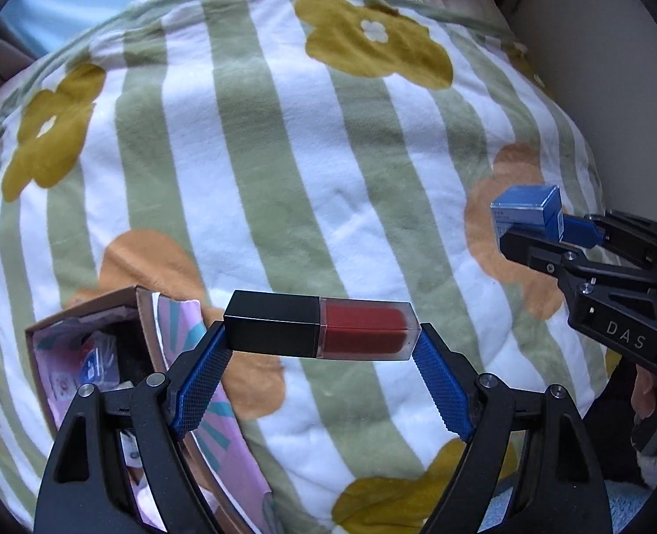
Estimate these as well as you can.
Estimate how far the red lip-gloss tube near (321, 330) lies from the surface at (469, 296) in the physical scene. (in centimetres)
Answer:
approx. 26.9 centimetres
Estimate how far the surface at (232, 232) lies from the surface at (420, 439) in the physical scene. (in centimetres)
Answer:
approx. 31.6 centimetres
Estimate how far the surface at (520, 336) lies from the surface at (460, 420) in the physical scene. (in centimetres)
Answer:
approx. 34.7 centimetres
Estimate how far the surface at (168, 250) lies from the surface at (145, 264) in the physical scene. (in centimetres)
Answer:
approx. 3.2 centimetres
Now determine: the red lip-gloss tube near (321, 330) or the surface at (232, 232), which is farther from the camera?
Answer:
the surface at (232, 232)
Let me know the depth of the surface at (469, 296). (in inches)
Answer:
approx. 12.0 inches
